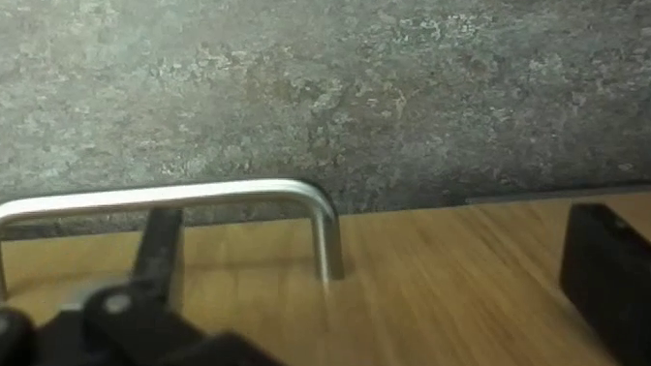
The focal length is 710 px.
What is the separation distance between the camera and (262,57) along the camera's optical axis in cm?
92.8

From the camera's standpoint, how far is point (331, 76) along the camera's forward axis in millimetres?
938

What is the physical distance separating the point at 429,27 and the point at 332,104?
0.158 meters

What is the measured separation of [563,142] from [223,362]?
935mm

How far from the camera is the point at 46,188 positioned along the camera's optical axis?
0.940 metres

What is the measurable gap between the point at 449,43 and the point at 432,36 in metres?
0.024

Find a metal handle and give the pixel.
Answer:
[154, 197]

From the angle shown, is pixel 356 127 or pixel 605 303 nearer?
pixel 605 303

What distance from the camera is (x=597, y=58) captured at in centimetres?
95.0

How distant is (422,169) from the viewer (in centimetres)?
96.9

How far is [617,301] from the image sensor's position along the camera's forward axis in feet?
0.488

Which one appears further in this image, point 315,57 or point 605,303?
point 315,57

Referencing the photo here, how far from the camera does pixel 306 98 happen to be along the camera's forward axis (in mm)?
942

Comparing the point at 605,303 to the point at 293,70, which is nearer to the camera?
the point at 605,303

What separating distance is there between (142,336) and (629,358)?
0.307 feet

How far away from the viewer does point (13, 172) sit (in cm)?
93.3

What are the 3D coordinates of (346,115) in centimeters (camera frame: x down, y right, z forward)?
(-9.0, 2.6, 94.9)

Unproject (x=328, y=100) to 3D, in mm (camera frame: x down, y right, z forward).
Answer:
(-110, 4, 944)
